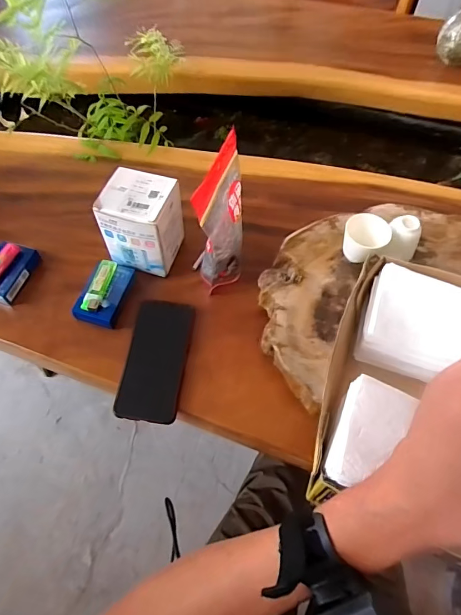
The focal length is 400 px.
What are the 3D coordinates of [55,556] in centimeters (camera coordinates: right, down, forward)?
(-45.5, 64.6, 99.4)

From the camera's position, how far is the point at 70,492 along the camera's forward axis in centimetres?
109.2

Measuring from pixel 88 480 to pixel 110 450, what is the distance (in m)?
0.101

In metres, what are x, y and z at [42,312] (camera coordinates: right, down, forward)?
(-0.264, 0.007, 0.547)

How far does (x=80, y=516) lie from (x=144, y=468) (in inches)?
8.31

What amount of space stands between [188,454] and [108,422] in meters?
0.261

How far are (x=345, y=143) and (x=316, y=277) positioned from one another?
19.96 inches

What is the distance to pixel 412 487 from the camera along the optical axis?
0.811ft

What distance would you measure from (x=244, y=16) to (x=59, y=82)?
50.3 cm

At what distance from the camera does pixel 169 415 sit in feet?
1.545

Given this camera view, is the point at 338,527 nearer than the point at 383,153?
Yes

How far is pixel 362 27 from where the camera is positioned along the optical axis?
903 mm

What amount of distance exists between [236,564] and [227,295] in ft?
1.159

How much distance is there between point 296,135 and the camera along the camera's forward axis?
0.914m

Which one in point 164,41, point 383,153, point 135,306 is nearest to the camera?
point 135,306

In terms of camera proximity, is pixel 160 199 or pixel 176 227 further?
pixel 176 227

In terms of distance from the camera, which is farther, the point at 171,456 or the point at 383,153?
the point at 171,456

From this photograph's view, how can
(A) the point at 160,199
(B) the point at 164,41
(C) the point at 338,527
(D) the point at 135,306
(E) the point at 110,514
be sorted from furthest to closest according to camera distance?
(E) the point at 110,514 > (B) the point at 164,41 > (D) the point at 135,306 > (A) the point at 160,199 > (C) the point at 338,527

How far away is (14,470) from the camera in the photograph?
3.560 ft

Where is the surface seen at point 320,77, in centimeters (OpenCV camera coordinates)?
(19.3, -49.5, 89.7)

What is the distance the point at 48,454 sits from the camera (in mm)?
1128

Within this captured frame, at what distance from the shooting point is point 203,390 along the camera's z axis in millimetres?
499

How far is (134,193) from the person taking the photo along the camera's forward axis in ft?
1.678
